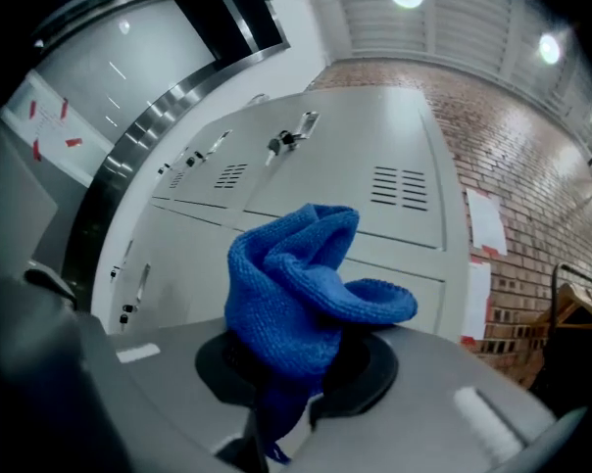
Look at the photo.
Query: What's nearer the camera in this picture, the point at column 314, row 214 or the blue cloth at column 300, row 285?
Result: The blue cloth at column 300, row 285
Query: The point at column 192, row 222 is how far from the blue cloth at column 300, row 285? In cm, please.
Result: 29.1 cm
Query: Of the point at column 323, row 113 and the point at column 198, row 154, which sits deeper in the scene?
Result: The point at column 198, row 154
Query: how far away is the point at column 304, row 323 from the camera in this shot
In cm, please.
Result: 6.3 cm
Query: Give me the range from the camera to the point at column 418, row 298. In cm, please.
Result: 10.5 cm
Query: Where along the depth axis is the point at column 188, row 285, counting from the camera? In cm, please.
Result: 20.4 cm
